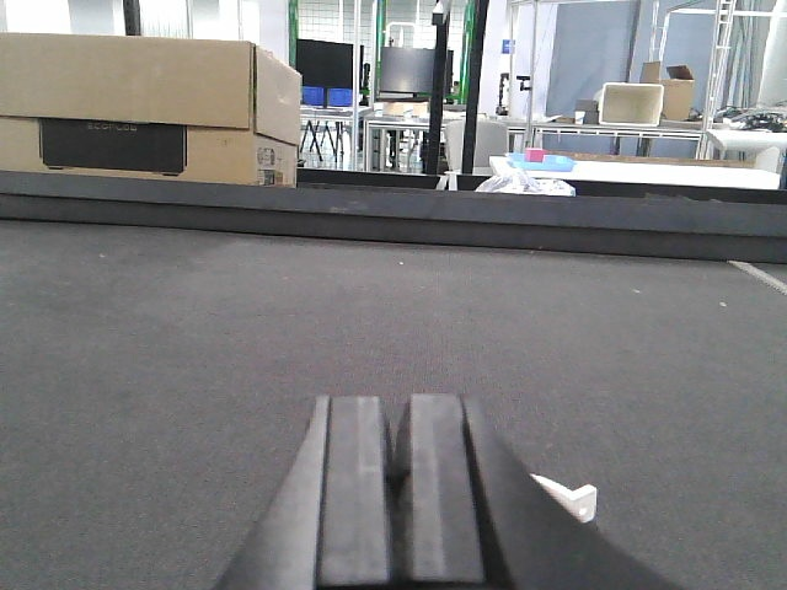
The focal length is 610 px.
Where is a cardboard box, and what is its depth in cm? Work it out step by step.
Location: (138, 107)
Endpoints: (145, 177), (152, 38)
Span in pixels = sqrt((152 - 145)^2 + (177 - 38)^2) = 139 px
Physical span ≈ 20.6 cm
Distance = focal length * physical span / span in pixels = 610 * 20.6 / 139 = 90.4 cm
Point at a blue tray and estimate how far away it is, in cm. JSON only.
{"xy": [553, 162], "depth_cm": 205.0}
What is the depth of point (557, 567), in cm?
6.8
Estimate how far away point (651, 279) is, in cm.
78.2
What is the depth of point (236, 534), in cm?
32.8
